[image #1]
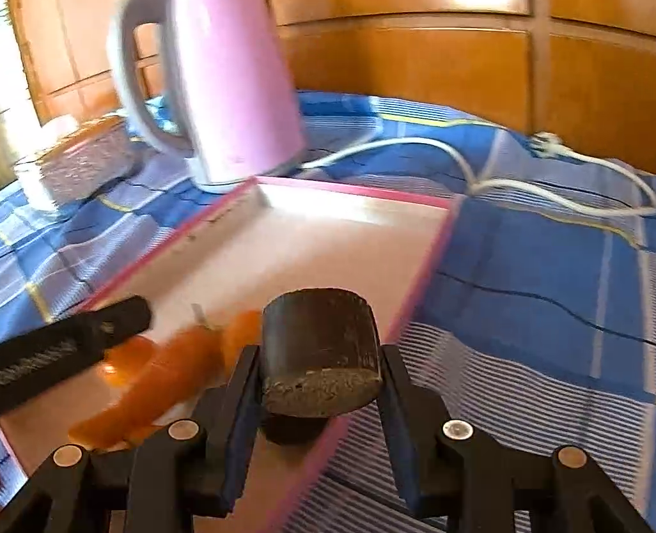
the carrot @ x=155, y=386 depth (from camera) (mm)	174
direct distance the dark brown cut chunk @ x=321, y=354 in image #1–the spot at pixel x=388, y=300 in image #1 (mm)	152
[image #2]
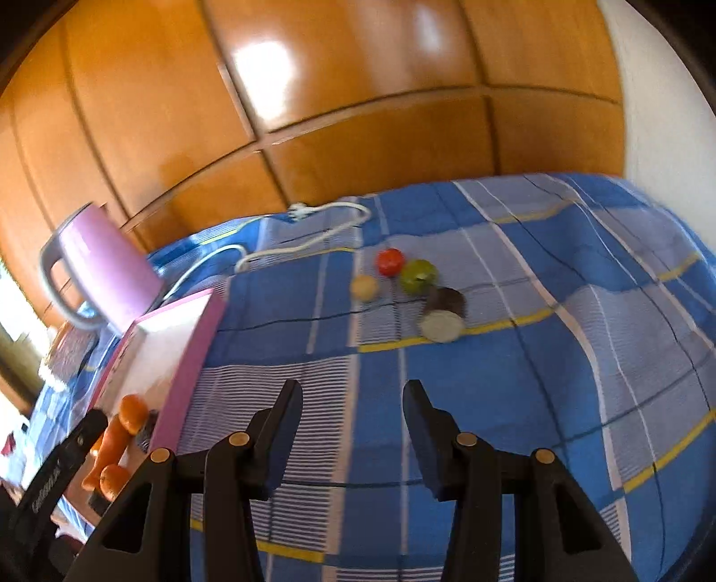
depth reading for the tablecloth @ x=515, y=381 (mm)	155
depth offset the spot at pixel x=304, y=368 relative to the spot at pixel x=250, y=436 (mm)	145
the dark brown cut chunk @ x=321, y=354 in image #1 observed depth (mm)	98
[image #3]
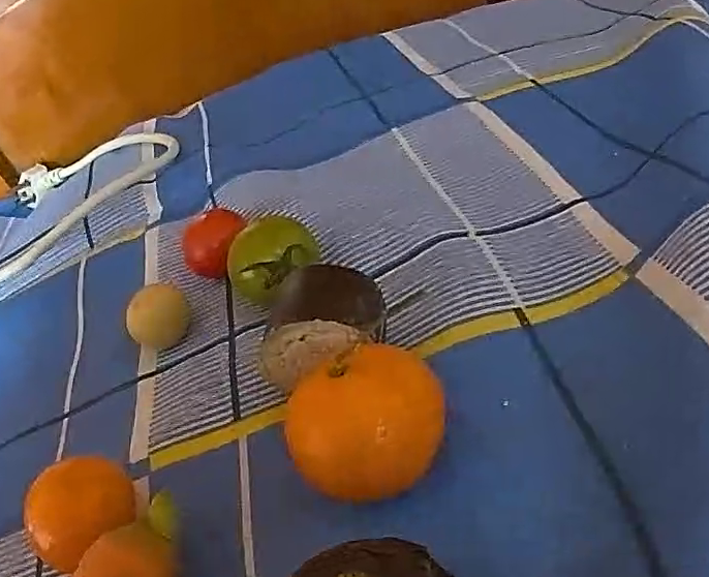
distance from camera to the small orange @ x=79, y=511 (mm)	154
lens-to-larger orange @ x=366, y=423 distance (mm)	144
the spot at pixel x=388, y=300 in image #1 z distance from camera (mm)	245
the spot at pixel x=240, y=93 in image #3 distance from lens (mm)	413
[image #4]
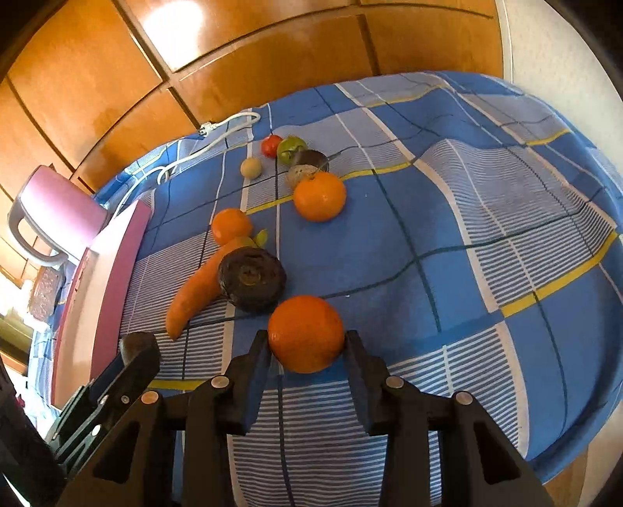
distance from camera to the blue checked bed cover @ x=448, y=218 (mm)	130
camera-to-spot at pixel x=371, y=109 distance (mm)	262
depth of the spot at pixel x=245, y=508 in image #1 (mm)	146
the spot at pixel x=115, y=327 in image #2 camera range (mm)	354
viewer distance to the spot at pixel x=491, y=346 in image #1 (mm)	210
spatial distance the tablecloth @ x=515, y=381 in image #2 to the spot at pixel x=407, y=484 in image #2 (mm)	95
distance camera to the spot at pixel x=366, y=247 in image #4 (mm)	156
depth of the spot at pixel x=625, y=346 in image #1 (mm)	190
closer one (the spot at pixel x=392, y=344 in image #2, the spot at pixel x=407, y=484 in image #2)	spot at pixel x=407, y=484 in image #2
